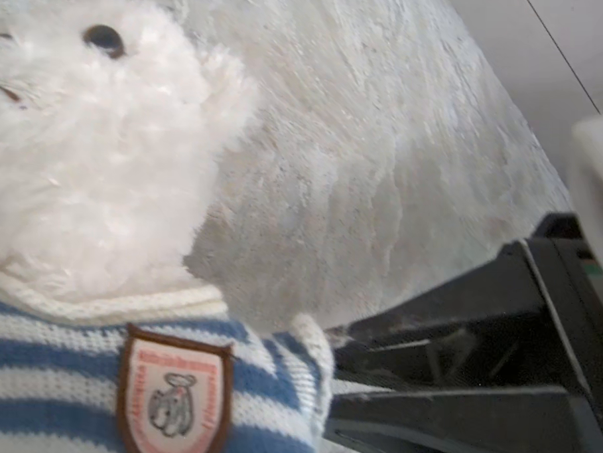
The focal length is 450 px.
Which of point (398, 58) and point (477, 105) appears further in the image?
point (477, 105)

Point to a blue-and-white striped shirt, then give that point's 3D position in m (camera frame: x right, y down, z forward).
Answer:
[22, 401], at (-0.076, 0.045, 0.107)

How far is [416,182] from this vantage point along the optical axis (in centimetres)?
42.8

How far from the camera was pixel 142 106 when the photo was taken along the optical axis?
15.2 centimetres

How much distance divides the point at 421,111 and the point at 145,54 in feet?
1.19

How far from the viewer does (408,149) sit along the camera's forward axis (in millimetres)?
438

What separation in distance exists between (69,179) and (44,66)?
0.122 feet

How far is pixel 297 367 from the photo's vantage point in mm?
148

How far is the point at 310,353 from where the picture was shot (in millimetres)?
154

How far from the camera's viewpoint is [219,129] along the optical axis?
183 millimetres

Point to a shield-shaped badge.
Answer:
(172,401)

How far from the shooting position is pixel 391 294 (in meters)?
0.36

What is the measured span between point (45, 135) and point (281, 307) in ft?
0.61

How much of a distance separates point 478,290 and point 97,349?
0.12m

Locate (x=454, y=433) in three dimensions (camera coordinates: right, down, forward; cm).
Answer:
(4.0, 5.5, 14.1)

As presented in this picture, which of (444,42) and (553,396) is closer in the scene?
(553,396)

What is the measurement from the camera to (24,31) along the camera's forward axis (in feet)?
0.44

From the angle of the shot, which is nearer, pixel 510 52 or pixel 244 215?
pixel 244 215

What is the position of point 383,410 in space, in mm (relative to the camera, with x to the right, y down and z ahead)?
(23, 54, 150)
